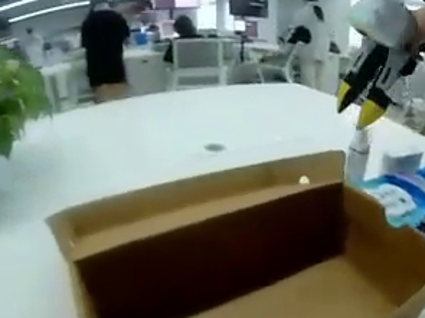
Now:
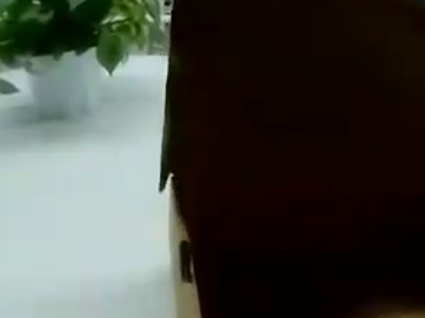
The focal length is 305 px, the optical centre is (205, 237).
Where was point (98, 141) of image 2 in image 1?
[14, 226]
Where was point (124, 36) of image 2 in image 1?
[13, 116]
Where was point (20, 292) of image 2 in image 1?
out of view
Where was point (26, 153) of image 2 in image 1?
out of view
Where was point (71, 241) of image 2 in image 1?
out of view
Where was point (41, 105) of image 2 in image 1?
out of view
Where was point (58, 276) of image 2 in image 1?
out of view
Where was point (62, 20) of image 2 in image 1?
out of view
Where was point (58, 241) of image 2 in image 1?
out of view
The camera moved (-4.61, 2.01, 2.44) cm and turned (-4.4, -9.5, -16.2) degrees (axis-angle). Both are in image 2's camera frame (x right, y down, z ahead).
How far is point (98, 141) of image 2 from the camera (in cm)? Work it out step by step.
Match in image 1: (14, 226)
Lens distortion: too large to triangulate
Depth by eye ≈ 42.3 cm
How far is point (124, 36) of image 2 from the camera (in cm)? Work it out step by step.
Match in image 1: (13, 116)
Lens distortion: too large to triangulate
Depth by eye ≈ 39.8 cm
